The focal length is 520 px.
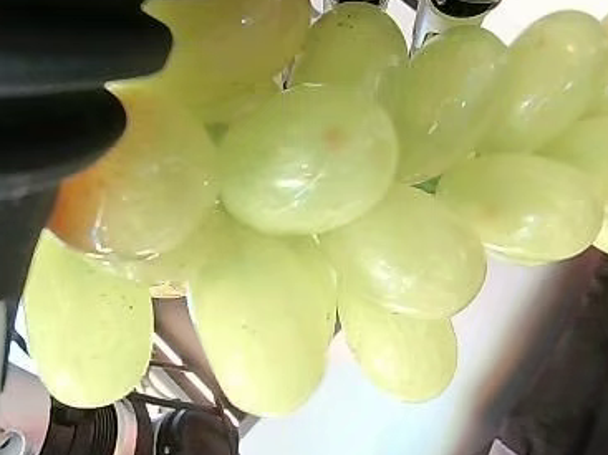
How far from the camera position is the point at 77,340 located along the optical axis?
0.093 m

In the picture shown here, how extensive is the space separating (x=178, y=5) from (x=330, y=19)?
0.039 m

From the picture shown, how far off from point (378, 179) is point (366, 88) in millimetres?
34

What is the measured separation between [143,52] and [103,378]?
0.215ft

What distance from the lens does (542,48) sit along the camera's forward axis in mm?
103

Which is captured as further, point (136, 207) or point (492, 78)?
point (492, 78)

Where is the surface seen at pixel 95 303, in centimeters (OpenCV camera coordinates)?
(-3.6, 1.3, 9.2)

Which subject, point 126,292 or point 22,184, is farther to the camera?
point 126,292

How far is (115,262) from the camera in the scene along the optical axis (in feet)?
0.254

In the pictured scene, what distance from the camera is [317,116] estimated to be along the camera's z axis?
0.253 ft

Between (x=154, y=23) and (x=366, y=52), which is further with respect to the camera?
(x=366, y=52)

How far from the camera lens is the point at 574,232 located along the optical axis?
0.098 meters

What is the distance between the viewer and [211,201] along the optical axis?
80mm

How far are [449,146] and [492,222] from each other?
1.7 cm

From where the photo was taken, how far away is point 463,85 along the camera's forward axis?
0.100m

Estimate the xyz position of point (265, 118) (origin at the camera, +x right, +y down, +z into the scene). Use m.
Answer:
(-0.006, -0.016, 0.080)

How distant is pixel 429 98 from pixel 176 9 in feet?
0.157

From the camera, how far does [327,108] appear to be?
0.254 ft

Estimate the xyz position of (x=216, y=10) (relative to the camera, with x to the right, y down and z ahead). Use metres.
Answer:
(-0.013, -0.033, 0.083)

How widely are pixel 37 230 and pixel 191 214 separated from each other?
0.067 ft

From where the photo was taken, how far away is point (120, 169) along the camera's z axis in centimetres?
7.1
